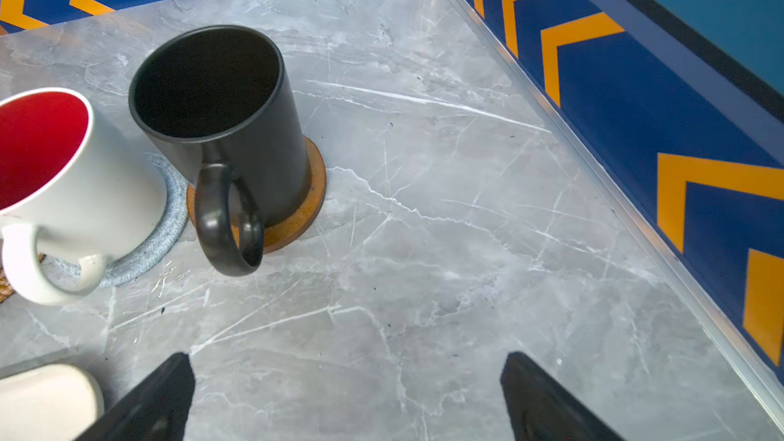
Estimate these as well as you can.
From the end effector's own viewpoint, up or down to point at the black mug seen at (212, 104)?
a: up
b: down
a
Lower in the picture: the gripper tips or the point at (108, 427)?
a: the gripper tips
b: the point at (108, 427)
b
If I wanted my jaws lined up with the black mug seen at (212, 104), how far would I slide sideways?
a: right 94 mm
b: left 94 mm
b
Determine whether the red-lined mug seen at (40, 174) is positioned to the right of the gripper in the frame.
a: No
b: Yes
a
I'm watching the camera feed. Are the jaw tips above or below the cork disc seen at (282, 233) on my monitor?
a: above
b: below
b
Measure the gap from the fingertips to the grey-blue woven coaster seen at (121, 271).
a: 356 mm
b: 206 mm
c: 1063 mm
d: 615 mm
b
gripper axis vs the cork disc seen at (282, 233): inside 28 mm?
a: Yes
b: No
b
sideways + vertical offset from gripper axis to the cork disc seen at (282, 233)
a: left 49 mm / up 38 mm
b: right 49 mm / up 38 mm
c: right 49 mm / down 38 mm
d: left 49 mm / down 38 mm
d
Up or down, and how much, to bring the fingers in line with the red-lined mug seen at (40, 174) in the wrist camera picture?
up 2 mm
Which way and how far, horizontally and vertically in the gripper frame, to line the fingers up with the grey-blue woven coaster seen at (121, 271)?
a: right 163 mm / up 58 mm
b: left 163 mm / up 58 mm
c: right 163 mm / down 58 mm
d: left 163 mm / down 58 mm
d
